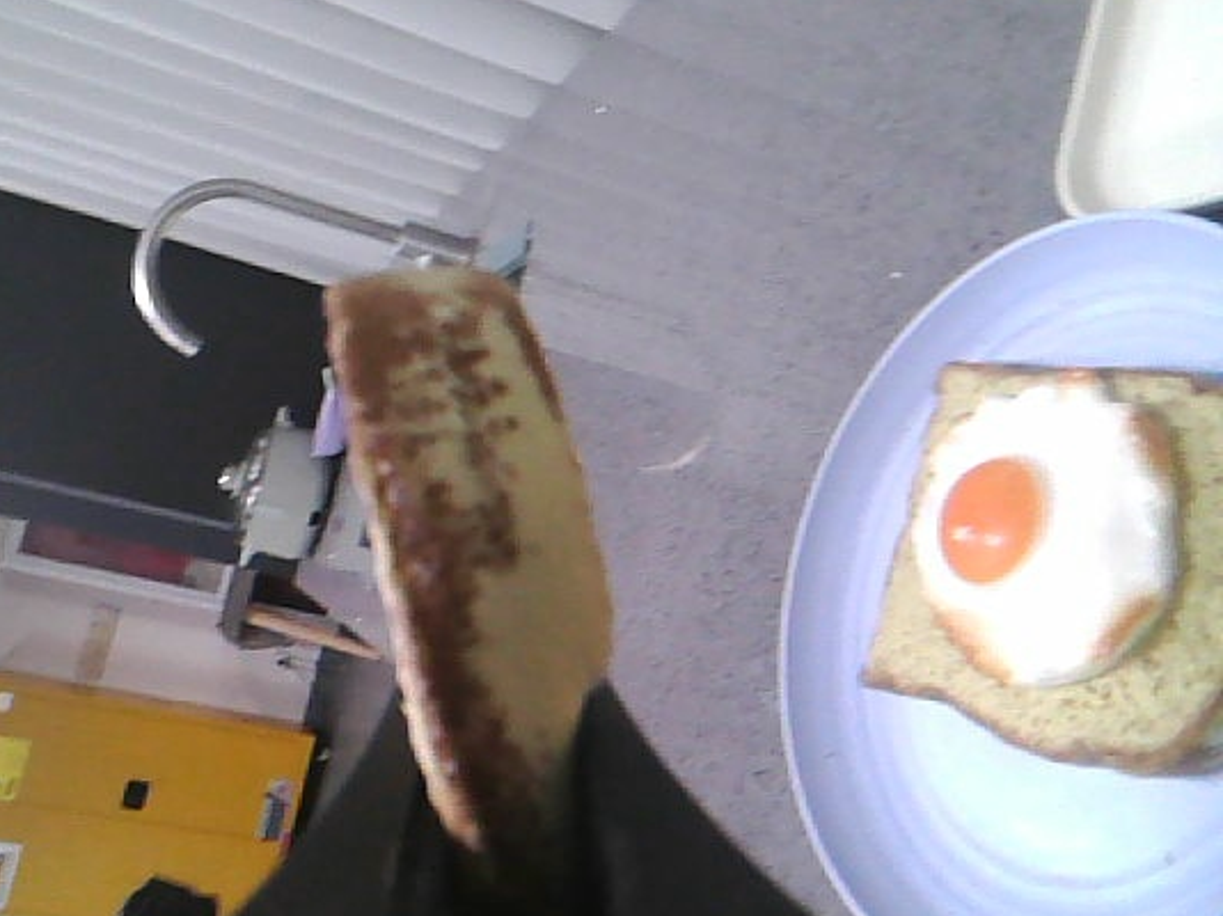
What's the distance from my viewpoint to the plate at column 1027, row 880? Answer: 0.333 meters
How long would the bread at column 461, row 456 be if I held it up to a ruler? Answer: 0.052 meters
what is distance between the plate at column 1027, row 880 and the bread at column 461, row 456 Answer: 0.316 meters
